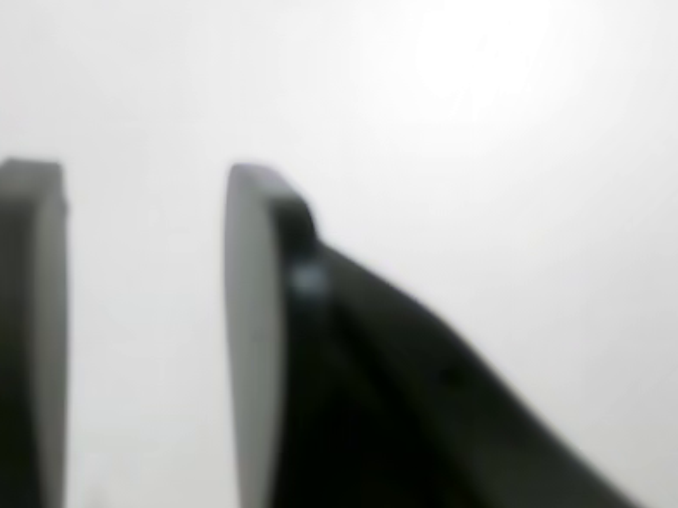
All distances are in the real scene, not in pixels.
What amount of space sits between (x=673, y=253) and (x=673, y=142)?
25 millimetres

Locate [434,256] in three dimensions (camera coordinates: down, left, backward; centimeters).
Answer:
(0.1, -1.9, -20.7)

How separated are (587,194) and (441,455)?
0.157m

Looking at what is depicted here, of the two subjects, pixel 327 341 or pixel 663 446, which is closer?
pixel 327 341

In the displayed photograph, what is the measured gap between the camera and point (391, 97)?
0.683ft

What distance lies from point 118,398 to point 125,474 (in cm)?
1.5

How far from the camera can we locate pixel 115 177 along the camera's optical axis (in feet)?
0.601

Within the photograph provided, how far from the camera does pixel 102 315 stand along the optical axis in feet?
0.584

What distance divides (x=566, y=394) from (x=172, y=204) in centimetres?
9.3

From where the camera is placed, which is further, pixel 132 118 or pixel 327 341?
pixel 132 118

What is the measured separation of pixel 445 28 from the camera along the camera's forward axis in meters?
0.215

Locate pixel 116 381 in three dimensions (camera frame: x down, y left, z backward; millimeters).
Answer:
(24, 43, -178)

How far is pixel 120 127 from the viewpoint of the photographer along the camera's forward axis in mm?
185

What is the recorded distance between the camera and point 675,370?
225mm

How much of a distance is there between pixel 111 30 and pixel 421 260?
7.9cm

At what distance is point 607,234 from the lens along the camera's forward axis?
0.732 ft

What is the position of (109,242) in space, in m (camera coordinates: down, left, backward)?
(-0.002, 0.045, -0.181)

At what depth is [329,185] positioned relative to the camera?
0.656 feet

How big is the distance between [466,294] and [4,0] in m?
0.112

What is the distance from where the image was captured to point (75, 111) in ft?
0.597
